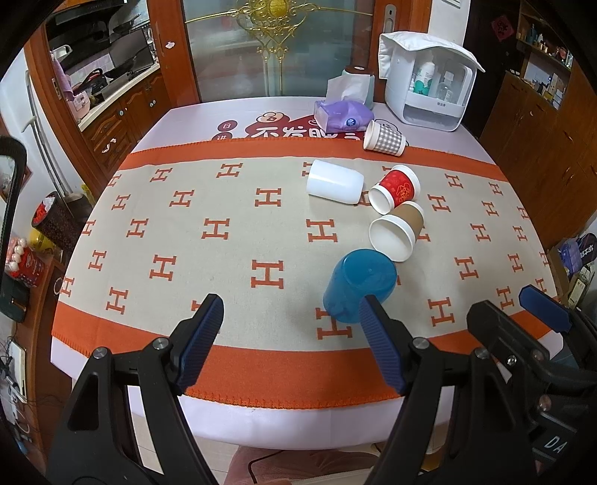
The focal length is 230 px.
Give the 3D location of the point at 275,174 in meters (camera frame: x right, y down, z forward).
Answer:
(-0.034, -0.125, 0.458)

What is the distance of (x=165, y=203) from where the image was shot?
0.420m

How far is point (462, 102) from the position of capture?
1.672ft

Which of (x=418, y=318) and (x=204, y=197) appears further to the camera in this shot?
(x=204, y=197)

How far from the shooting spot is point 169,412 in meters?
0.045

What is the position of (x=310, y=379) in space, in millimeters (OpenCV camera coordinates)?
(23, 185, 252)

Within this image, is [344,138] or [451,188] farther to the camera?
[344,138]

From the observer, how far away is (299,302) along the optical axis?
312 mm

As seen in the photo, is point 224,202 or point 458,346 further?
point 224,202

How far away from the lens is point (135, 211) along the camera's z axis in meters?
0.411

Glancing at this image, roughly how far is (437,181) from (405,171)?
172 mm

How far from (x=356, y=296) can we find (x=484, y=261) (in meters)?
0.337

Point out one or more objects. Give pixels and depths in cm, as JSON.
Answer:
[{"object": "purple tissue pack", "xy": [341, 114], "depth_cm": 51.9}, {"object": "checked paper cup", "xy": [384, 137], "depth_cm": 45.8}, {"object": "white plastic cup", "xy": [335, 182], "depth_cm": 37.9}, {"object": "red paper cup", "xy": [396, 188], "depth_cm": 35.9}, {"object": "brown-sleeved paper cup", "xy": [397, 231], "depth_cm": 31.4}, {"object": "blue plastic cup", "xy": [356, 287], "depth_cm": 21.7}]

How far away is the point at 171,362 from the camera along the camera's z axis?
0.225 feet

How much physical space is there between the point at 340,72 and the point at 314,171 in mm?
590

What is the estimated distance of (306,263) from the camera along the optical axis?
1.141 feet

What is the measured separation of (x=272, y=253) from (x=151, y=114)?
1.973 m

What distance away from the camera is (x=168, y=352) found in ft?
0.236
